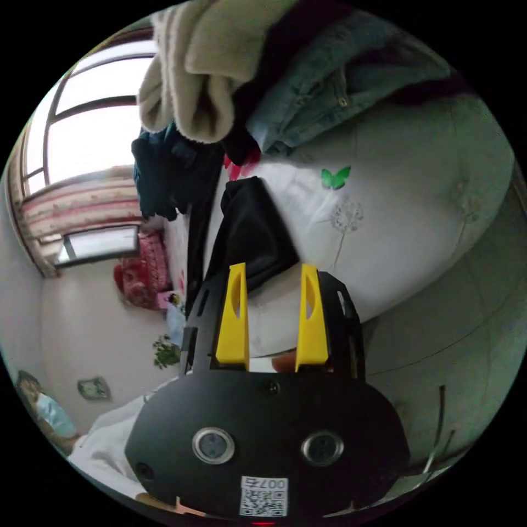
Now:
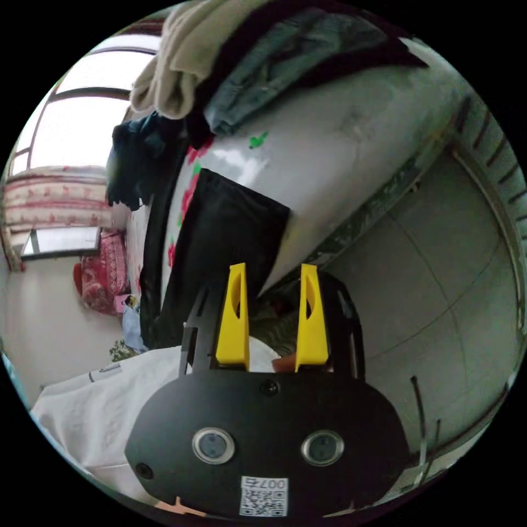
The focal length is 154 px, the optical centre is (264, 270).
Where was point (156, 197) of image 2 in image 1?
[194, 206]
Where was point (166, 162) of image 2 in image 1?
[199, 170]
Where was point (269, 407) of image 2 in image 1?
on the gripper
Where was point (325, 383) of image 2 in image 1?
on the gripper
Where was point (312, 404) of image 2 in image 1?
on the gripper
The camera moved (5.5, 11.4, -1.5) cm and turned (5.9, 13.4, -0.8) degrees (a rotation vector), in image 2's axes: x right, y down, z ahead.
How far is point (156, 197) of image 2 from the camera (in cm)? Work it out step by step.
Same point in image 1: (194, 206)
Lens distortion: too large to triangulate
Depth by eye ≈ 51.4 cm
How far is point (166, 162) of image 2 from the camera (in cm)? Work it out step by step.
Same point in image 1: (199, 170)
Lens distortion: too large to triangulate
Depth by eye ≈ 48.1 cm
